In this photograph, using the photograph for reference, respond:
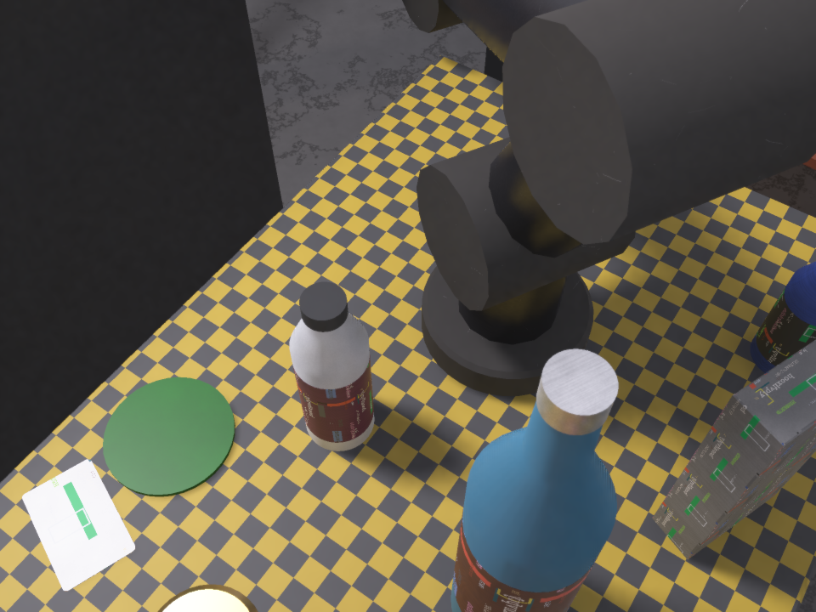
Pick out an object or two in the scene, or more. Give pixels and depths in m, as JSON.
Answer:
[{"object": "box", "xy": [745, 455], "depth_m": 0.470}, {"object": "bottle", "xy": [332, 369], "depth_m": 0.542}]

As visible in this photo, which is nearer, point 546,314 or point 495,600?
point 495,600

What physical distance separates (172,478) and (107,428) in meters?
0.071

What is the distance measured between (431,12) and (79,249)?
1.693 ft

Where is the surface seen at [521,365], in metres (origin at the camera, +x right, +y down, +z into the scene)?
(0.088, 0.046, 0.640)

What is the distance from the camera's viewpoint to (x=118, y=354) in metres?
1.188

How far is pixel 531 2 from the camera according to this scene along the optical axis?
498 mm

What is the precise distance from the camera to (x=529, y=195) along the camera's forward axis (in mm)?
474

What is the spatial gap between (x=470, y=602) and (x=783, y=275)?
0.431 meters

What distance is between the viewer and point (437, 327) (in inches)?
25.99

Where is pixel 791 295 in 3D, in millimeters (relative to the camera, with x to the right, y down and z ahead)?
(284, -8, 614)

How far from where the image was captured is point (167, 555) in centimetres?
59.0

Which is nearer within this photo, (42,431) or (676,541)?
(676,541)

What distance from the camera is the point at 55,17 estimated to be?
32.78 inches

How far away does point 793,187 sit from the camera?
1.924m

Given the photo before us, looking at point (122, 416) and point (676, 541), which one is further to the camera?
point (122, 416)

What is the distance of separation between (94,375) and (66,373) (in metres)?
0.057

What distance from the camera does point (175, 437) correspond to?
63.9 cm
